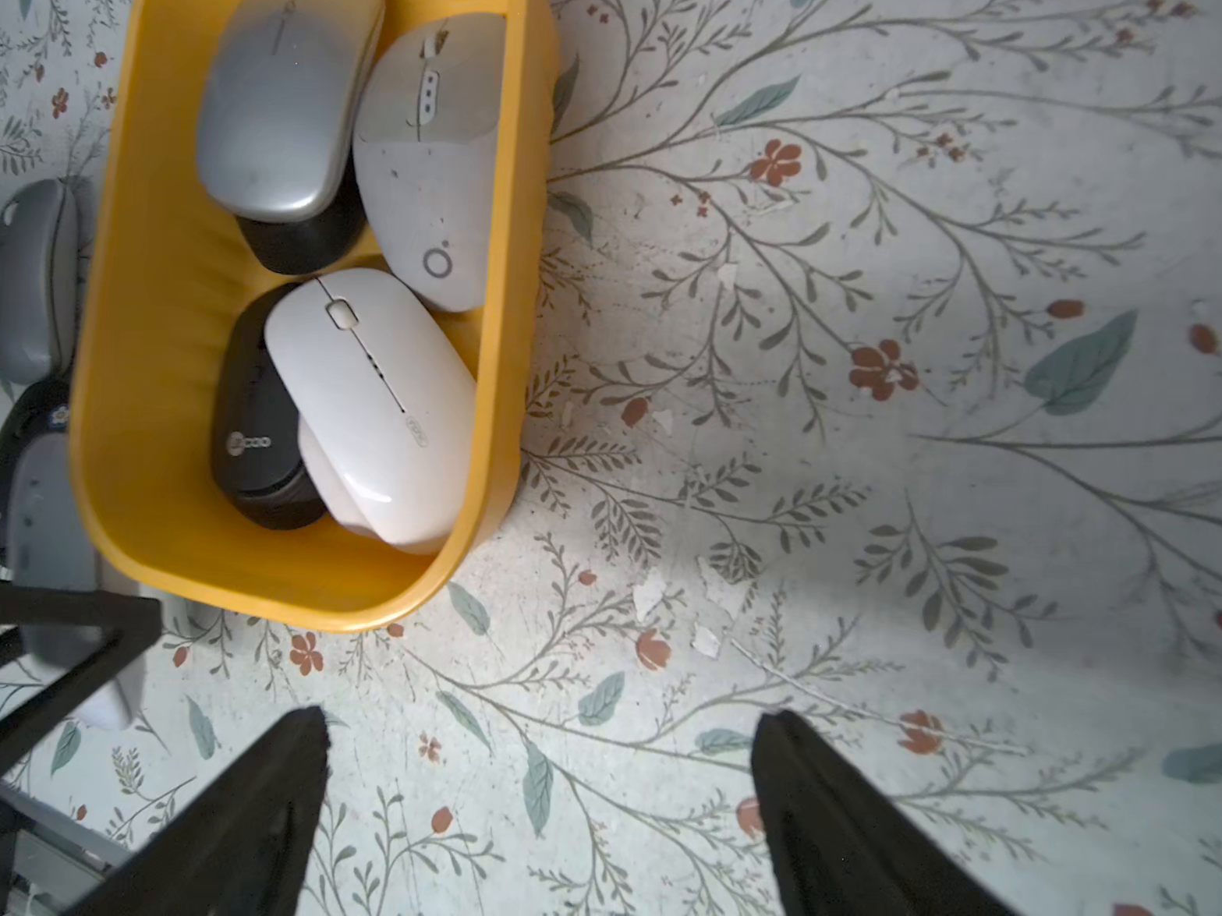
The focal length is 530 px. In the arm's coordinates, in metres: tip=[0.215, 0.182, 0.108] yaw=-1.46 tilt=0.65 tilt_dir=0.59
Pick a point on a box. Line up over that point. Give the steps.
Box: at (143, 304)
Where the gripper would land: (641, 618)
Gap right in the picture ~ -0.188 m
Gap up in the picture ~ 0.110 m
Picture right, in the arm's axes = (cos(yaw), sin(yaw)) = (cos(-1.46), sin(-1.46)) = (0.111, -0.994)
Picture up, in the arm's axes = (-sin(yaw), cos(yaw)) = (0.994, 0.111)
Move = gap right * picture right + gap up * picture up = -0.188 * (0.111, -0.994) + 0.110 * (0.994, 0.111) = (0.088, 0.199) m
New position = tip + move = (0.215, 0.182) + (0.088, 0.199) = (0.303, 0.381) m
Length of the move = sqrt(0.088**2 + 0.199**2) = 0.218 m
Lined up before the move (within 0.02 m)? 0.218 >= 0.02, so no
